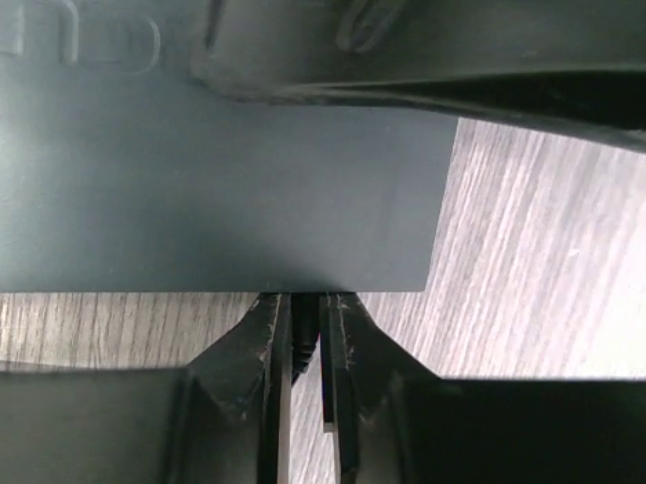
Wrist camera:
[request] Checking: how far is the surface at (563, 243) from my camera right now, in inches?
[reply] 7.7 inches
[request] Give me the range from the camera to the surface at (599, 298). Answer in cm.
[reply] 21.2 centimeters
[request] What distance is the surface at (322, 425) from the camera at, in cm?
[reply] 17.3 centimeters
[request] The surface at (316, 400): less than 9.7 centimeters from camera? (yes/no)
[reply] No
